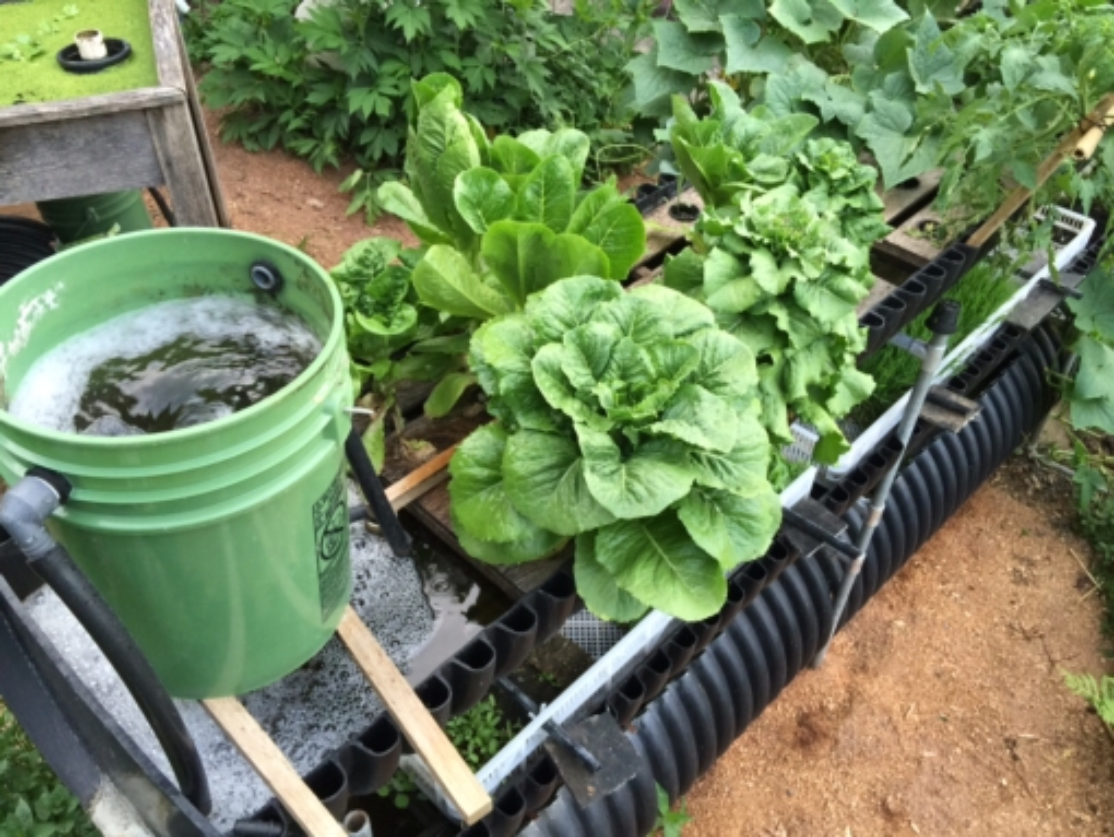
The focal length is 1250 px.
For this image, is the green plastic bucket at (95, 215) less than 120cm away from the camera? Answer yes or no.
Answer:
No
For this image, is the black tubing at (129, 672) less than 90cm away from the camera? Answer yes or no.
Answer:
No
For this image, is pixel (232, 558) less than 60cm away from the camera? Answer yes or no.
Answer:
No
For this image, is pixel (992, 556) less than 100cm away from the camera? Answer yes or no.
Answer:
No
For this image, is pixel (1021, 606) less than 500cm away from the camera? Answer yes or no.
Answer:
Yes
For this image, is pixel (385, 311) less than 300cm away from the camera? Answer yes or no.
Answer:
Yes
